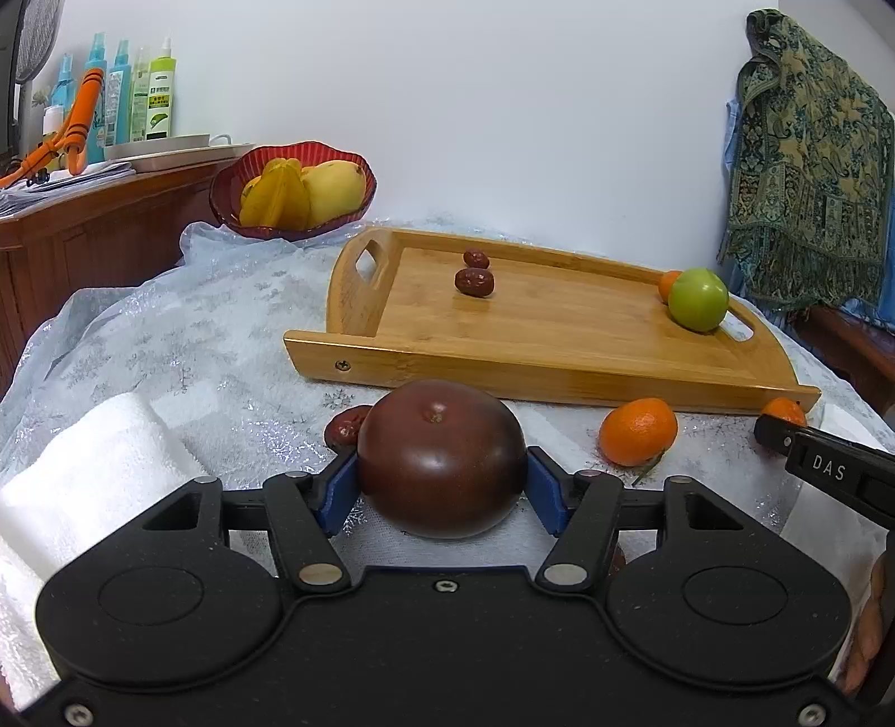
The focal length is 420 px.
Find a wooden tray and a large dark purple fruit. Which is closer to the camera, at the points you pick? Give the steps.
Wooden tray: at (566, 326), depth: about 30.2 cm
Large dark purple fruit: at (442, 463), depth: about 12.3 cm
Depths: 12.3 < 30.2
Closer: large dark purple fruit
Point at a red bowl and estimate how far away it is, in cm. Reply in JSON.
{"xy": [225, 193], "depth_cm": 45.9}
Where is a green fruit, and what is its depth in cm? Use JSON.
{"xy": [697, 298], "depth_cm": 31.8}
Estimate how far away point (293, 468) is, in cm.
17.1
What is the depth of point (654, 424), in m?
0.18
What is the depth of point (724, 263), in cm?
68.7
